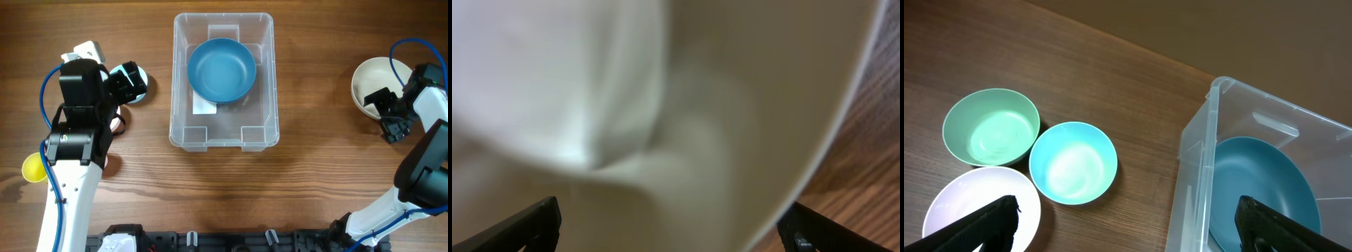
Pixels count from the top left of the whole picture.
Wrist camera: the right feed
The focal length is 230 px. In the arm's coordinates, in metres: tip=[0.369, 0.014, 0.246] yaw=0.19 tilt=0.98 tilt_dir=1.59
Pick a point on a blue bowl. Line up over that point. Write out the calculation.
Blue bowl: pixel (1261, 189)
Spot straight below the gripper: (1083, 236)
Error right in the image ≈ 0.297 m
Error up in the image ≈ 0.077 m
Image right, in the arm's axes = (cos(yaw), sin(yaw)) = (cos(0.19), sin(0.19)) = (0.982, 0.189)
Image up, in the arm's axes = (-sin(yaw), cos(yaw)) = (-0.189, 0.982)
Move = error right × image right + error up × image up = 0.297 × (0.982, 0.189) + 0.077 × (-0.189, 0.982) = (0.277, 0.132) m
Goal = tip + move = (0.369, 0.014) + (0.277, 0.132) = (0.646, 0.146) m
Length of the move = √(0.277² + 0.132²) = 0.307 m
Already lined up (within 0.02 m)? 0.307 ≥ 0.02, so no
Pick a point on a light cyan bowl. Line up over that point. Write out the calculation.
Light cyan bowl: pixel (1074, 162)
Spot straight below the gripper: (1083, 236)
Error right in the image ≈ -0.024 m
Error up in the image ≈ 0.107 m
Image right, in the arm's axes = (cos(yaw), sin(yaw)) = (cos(0.19), sin(0.19)) = (0.982, 0.189)
Image up, in the arm's axes = (-sin(yaw), cos(yaw)) = (-0.189, 0.982)
Move = error right × image right + error up × image up = -0.024 × (0.982, 0.189) + 0.107 × (-0.189, 0.982) = (-0.044, 0.101) m
Goal = tip + move = (0.369, 0.014) + (-0.044, 0.101) = (0.325, 0.115) m
Length of the move = √((-0.044)² + 0.101²) = 0.110 m
Already lined up (within 0.02 m)? 0.110 ≥ 0.02, so no
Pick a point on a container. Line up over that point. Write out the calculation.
Container: pixel (1198, 140)
Spot straight below the gripper: (1083, 236)
Error right in the image ≈ 0.144 m
Error up in the image ≈ 0.123 m
Image right, in the arm's axes = (cos(yaw), sin(yaw)) = (cos(0.19), sin(0.19)) = (0.982, 0.189)
Image up, in the arm's axes = (-sin(yaw), cos(yaw)) = (-0.189, 0.982)
Move = error right × image right + error up × image up = 0.144 × (0.982, 0.189) + 0.123 × (-0.189, 0.982) = (0.118, 0.148) m
Goal = tip + move = (0.369, 0.014) + (0.118, 0.148) = (0.487, 0.162) m
Length of the move = √(0.118² + 0.148²) = 0.189 m
Already lined up (within 0.02 m)? 0.189 ≥ 0.02, so no
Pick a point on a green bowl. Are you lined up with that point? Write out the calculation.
Green bowl: pixel (991, 126)
Spot straight below the gripper: (1083, 236)
Error right in the image ≈ -0.158 m
Error up in the image ≈ 0.155 m
Image right, in the arm's axes = (cos(yaw), sin(yaw)) = (cos(0.19), sin(0.19)) = (0.982, 0.189)
Image up, in the arm's axes = (-sin(yaw), cos(yaw)) = (-0.189, 0.982)
Move = error right × image right + error up × image up = -0.158 × (0.982, 0.189) + 0.155 × (-0.189, 0.982) = (-0.184, 0.122) m
Goal = tip + move = (0.369, 0.014) + (-0.184, 0.122) = (0.185, 0.136) m
Length of the move = √((-0.184)² + 0.122²) = 0.221 m
Lined up (within 0.02 m)? 0.221 ≥ 0.02, so no
